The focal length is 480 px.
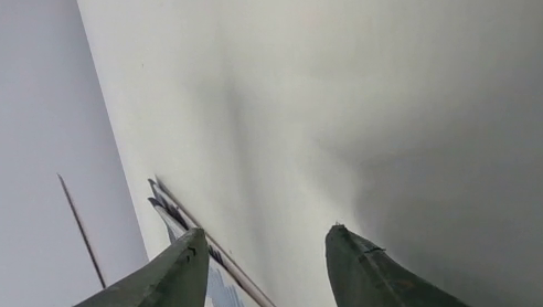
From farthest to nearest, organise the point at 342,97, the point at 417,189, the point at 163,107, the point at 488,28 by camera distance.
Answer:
the point at 163,107 → the point at 342,97 → the point at 417,189 → the point at 488,28

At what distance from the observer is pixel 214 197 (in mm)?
303

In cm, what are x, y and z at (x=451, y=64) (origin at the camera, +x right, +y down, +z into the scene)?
(3.8, -1.9, 10.2)

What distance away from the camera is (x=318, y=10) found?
14.3 cm

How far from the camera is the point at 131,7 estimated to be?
0.366m

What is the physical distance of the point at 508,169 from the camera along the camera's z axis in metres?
0.095

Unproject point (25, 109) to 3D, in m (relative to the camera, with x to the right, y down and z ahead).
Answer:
(-0.374, -0.066, 0.723)

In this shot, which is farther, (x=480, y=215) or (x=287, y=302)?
(x=287, y=302)

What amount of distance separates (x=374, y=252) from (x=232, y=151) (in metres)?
0.143

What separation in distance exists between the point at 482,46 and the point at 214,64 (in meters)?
0.161

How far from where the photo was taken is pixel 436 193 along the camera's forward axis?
0.382 feet

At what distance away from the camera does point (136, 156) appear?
22.59 inches

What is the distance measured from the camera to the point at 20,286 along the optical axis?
76.9cm

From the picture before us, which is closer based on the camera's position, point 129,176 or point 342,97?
point 342,97

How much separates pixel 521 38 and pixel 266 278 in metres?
0.198

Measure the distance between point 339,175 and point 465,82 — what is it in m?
0.063

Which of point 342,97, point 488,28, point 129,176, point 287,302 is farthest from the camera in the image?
point 129,176

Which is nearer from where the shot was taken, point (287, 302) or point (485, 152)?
point (485, 152)

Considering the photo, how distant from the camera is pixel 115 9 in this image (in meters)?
0.427

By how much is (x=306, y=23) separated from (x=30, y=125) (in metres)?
0.694

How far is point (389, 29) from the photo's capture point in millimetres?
117

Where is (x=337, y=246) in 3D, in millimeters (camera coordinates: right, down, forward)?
(20, 28, 143)

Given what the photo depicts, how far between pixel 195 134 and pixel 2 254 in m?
0.612
